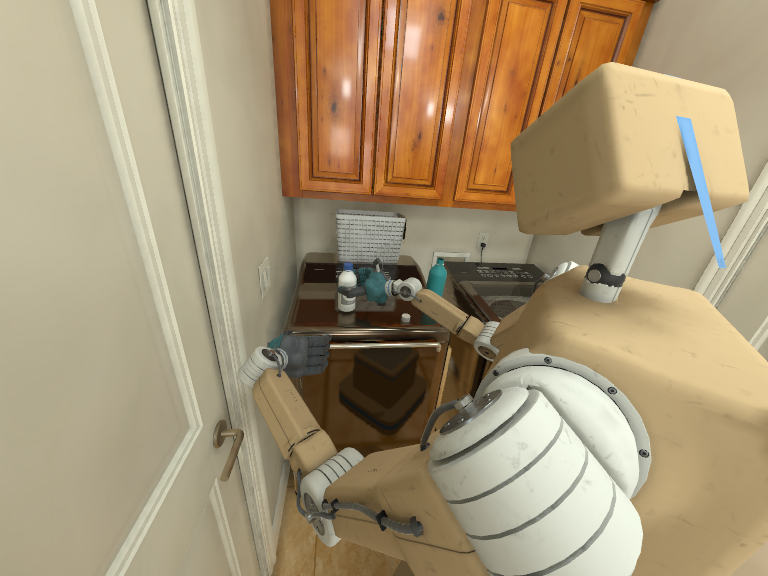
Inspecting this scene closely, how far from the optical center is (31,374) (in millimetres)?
268

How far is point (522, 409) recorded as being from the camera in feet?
0.595

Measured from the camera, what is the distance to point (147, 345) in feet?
1.413

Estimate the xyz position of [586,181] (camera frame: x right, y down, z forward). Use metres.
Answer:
(0.188, -0.099, 0.254)

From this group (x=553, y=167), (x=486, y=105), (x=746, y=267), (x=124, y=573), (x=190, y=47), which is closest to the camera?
(x=553, y=167)

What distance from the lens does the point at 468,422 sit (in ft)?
0.616

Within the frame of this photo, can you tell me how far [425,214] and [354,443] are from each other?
135.4cm

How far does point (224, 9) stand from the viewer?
2.098 ft

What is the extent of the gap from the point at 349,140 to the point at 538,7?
949 mm

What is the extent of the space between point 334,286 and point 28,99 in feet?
3.619

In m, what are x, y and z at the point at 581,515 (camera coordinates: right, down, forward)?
(0.106, 0.122, 0.147)

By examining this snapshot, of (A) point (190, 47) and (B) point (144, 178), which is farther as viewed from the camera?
(A) point (190, 47)

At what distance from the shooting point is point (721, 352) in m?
0.237

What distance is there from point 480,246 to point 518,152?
1.652 metres

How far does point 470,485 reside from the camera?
164 mm

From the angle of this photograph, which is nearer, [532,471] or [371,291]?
[532,471]

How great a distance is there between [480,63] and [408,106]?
35.3 cm

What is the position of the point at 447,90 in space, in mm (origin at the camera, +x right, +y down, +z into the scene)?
(280, -872, 1207)

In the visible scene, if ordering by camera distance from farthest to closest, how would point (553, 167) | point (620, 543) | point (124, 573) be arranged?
point (124, 573) → point (553, 167) → point (620, 543)

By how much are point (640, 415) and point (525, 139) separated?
298 millimetres

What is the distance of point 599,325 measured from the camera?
10.48 inches

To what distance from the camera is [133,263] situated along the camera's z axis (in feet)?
1.329

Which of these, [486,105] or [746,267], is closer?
[746,267]
